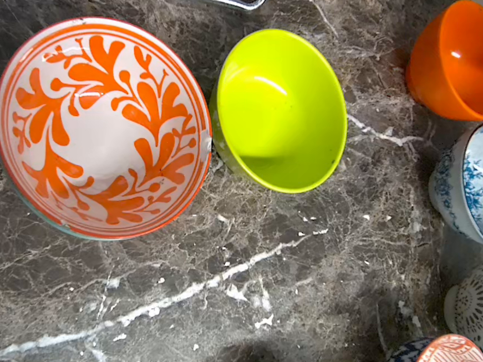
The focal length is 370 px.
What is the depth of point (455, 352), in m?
0.33
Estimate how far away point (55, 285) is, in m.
0.24
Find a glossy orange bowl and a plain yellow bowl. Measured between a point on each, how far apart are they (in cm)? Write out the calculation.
Glossy orange bowl: at (459, 60), depth ≈ 39.6 cm
Plain yellow bowl: at (278, 106), depth ≈ 30.7 cm
Gap across the image ≈ 22.1 cm
Depth gap = 39.6 - 30.7 = 8.9 cm
Straight-line distance = √(gap across the image² + depth gap²) = √(22.1² + 8.9²) = 23.8 cm
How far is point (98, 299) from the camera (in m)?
0.25
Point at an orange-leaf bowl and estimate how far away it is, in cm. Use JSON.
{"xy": [100, 103], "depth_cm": 23.9}
